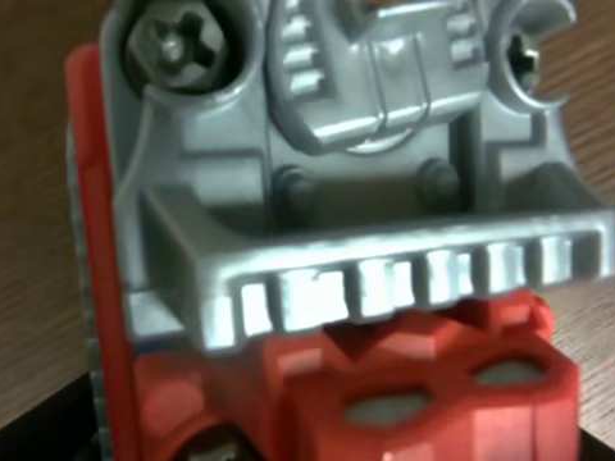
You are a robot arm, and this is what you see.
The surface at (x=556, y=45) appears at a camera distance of 118 millimeters.
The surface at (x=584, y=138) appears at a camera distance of 122 millimeters.
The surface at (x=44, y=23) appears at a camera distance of 89 millimeters.
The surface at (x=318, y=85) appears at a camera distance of 61 millimeters.
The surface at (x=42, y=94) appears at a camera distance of 91 millimeters.
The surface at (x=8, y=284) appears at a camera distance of 92 millimeters.
